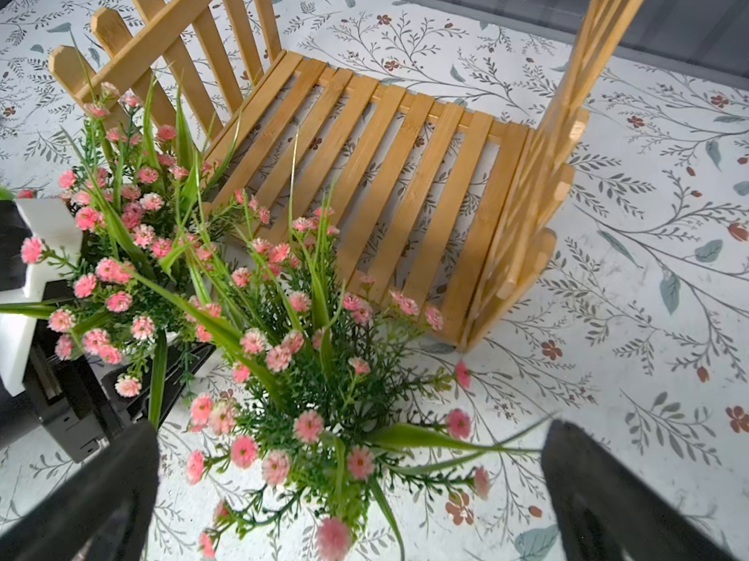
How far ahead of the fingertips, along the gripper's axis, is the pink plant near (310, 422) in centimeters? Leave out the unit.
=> 3.6
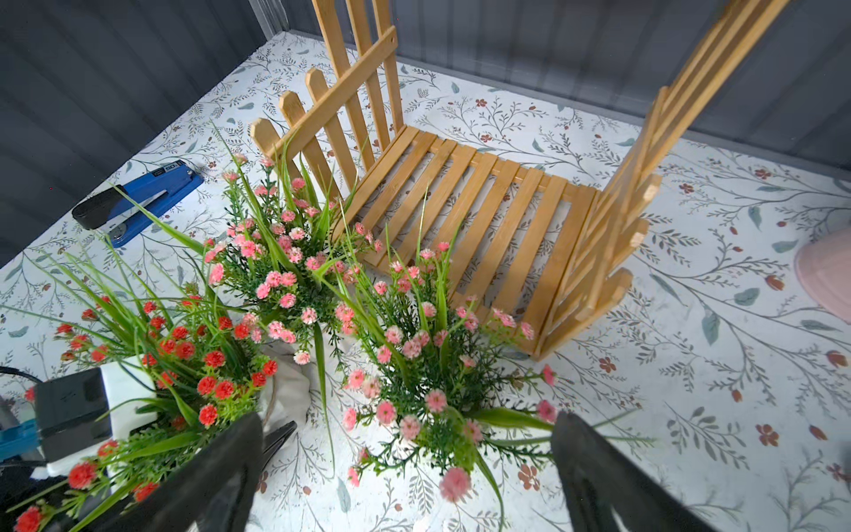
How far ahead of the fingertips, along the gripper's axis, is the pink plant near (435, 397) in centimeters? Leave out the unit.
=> 4.2
